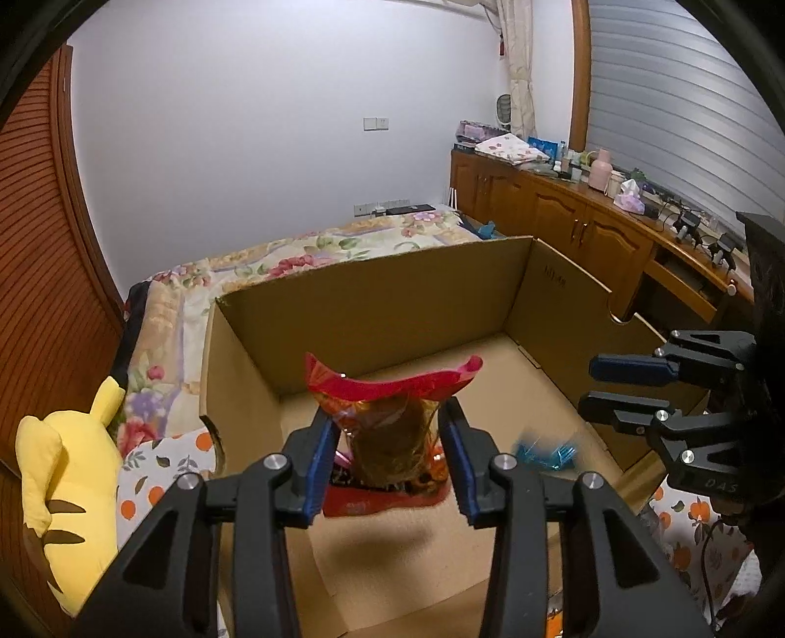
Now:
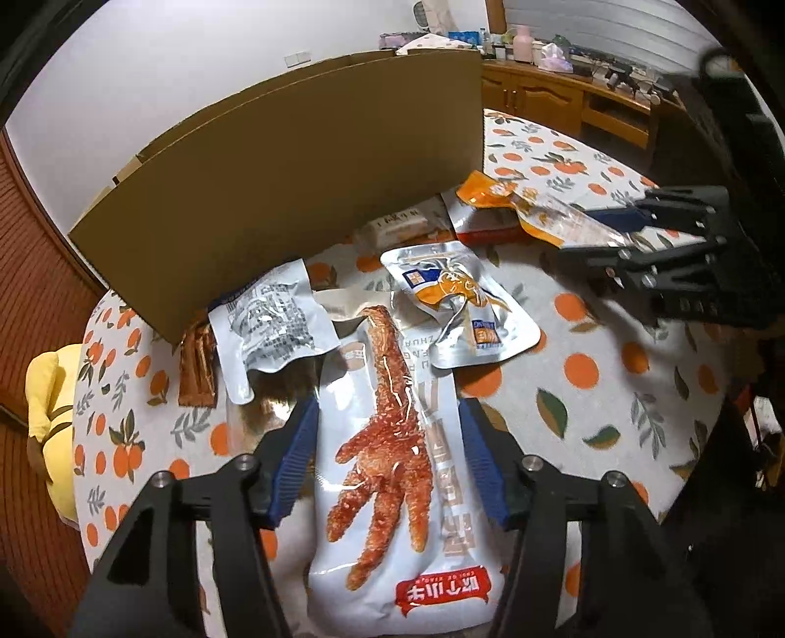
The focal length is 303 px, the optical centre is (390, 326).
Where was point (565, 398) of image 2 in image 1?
out of view
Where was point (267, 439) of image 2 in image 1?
on the gripper
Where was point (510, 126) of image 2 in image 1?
hidden
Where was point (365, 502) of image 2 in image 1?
out of view
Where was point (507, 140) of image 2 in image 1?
hidden
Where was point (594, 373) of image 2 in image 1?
out of view
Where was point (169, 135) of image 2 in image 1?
[277, 287]
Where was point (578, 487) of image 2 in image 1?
on the gripper
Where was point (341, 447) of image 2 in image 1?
out of view
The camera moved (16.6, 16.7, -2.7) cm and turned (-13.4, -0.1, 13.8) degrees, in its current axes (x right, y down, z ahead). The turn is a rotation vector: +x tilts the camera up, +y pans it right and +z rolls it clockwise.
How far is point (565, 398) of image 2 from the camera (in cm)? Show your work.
Match in image 1: out of view, so can't triangulate
Estimated depth: about 12.5 cm
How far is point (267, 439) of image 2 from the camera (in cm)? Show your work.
Match in image 1: it moves with the camera, so can't triangulate
Estimated depth: about 8.7 cm
